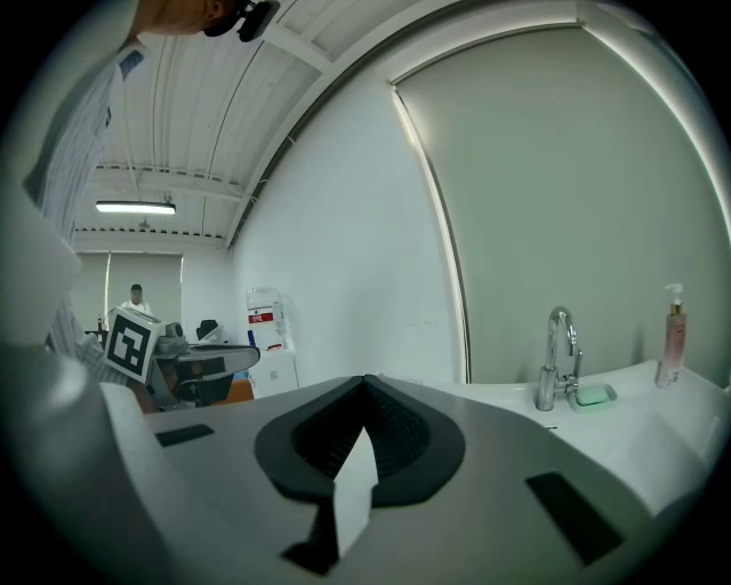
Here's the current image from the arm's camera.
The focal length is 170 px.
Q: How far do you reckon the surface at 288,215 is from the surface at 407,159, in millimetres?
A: 1008 mm
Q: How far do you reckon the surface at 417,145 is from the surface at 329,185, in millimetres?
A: 505 mm
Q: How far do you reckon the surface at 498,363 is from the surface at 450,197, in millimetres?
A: 662 mm
